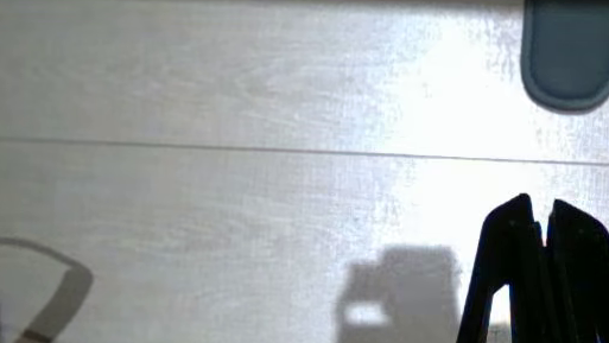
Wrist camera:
| distance camera to the spot at pixel (408, 162) | 612 millimeters |
| estimated 3D distance, the spot at pixel (408, 162) to the spot at pixel (351, 63) | 91 millimeters |
| direct distance the spot at pixel (417, 52)–the spot at pixel (528, 20) | 93 millimeters |
| estimated depth of the spot at pixel (113, 278) | 643 millimeters |
